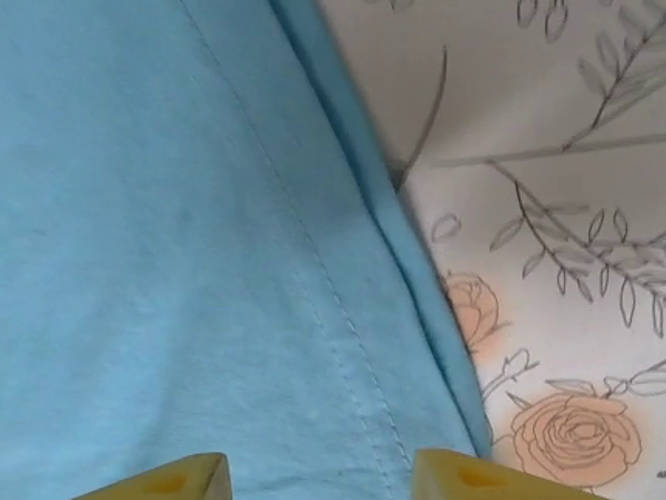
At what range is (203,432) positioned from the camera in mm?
162

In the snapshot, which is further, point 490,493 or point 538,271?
point 538,271

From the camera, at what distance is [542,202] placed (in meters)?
0.12

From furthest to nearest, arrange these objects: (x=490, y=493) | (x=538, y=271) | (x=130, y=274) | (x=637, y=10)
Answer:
(x=130, y=274), (x=538, y=271), (x=637, y=10), (x=490, y=493)

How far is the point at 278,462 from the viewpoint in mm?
160

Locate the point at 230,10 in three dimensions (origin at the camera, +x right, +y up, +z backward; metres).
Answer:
(-0.020, 0.047, -0.118)

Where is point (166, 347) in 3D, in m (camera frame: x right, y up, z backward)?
(-0.043, -0.025, -0.154)

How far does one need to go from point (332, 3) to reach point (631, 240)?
0.237 feet

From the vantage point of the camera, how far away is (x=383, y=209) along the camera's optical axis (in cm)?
12.6

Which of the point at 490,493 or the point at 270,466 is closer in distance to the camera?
the point at 490,493

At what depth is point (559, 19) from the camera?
0.10 meters

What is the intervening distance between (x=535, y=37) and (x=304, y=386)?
0.09m

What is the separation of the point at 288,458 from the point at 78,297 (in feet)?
0.23

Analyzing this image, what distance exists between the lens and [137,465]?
0.550 feet

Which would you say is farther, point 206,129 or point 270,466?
point 270,466

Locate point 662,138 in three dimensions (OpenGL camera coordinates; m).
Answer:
(0.058, 0.020, -0.108)

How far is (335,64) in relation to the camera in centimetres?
11.7

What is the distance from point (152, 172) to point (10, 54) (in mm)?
42

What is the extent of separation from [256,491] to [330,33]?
121 millimetres

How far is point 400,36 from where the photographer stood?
4.41 inches

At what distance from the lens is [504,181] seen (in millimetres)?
118

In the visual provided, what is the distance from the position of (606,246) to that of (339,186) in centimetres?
5.3

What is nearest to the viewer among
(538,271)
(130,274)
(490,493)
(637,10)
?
(490,493)
